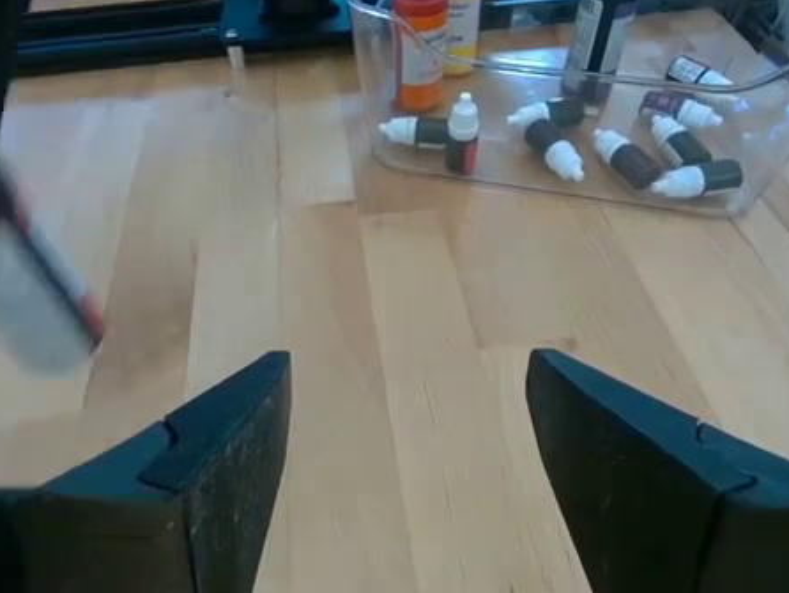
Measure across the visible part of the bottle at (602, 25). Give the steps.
True span ~ 3.2 cm
Edge pixels: (575, 19), (627, 32)
Apparent span = sqrt((627 - 575)**2 + (32 - 19)**2) = 54 px
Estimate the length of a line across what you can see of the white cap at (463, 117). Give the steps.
True span ~ 2.8 cm
Edge pixels: (463, 92), (463, 140)
Apparent span = 140 - 92 = 48 px
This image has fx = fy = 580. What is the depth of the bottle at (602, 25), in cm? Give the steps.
Depth = focal length * true span / apparent span = 580 * 3.2 / 54 = 34.4 cm
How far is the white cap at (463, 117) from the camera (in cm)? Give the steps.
Depth = focal length * true span / apparent span = 580 * 2.8 / 48 = 33.8 cm
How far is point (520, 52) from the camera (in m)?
0.45
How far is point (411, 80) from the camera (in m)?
0.32
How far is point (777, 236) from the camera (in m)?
0.32
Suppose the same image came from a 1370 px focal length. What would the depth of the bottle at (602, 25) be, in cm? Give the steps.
Depth = focal length * true span / apparent span = 1370 * 3.2 / 54 = 81.2 cm
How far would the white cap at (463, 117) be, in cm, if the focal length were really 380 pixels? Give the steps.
Depth = focal length * true span / apparent span = 380 * 2.8 / 48 = 22.2 cm
